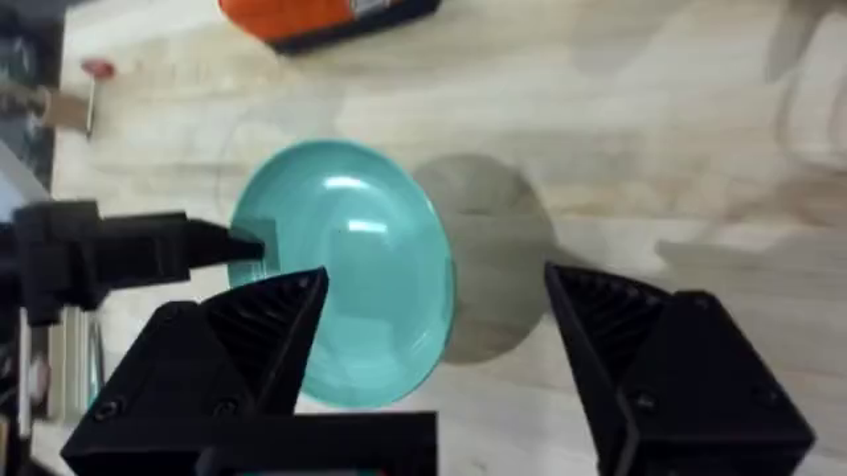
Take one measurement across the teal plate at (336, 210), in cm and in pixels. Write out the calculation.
Real size ≈ 17.0 cm
Opposite edges: (273, 159), (424, 379)
Size in the image = √((424 − 273)² + (379 − 159)²) = 267 px
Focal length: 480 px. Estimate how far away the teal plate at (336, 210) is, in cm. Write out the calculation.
Depth = focal length × real size ÷ size in the image = 480 × 17.0 ÷ 267 = 30.6 cm
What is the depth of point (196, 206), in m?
0.613
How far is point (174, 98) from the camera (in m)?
0.653
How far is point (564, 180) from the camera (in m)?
0.373
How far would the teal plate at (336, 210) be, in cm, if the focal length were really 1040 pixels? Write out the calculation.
Depth = focal length × real size ÷ size in the image = 1040 × 17.0 ÷ 267 = 66.2 cm
